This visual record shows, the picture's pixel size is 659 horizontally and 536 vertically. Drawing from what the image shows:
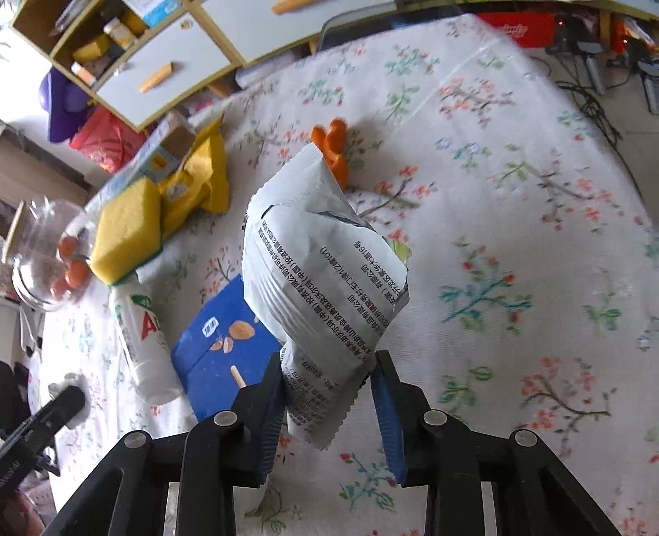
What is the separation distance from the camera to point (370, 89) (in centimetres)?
21.0

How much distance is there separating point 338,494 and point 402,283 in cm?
12.8

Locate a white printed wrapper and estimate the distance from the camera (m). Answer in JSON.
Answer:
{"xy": [321, 280], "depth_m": 0.078}

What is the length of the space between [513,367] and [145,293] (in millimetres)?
260

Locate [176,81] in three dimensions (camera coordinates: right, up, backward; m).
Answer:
(-0.392, 0.502, -0.533)

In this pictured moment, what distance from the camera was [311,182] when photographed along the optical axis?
7.8 centimetres

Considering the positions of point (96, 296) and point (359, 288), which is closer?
point (359, 288)

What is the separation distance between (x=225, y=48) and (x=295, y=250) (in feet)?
2.304

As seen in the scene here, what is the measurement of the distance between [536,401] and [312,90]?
30.4cm

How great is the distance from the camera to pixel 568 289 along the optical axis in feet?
0.371

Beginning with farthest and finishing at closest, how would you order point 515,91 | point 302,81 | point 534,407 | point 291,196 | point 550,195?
1. point 302,81
2. point 515,91
3. point 550,195
4. point 534,407
5. point 291,196

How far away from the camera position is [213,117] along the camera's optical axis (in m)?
0.296

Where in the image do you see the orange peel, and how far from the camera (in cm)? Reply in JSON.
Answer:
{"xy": [333, 148], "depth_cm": 17.9}

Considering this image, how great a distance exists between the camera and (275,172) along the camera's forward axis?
0.218 metres

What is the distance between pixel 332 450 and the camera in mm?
137

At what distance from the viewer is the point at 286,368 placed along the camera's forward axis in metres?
0.093

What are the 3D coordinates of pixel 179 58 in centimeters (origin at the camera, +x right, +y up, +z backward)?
(-36.1, 52.8, -47.4)

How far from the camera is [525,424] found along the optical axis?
0.103 meters

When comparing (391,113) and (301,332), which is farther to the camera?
(391,113)
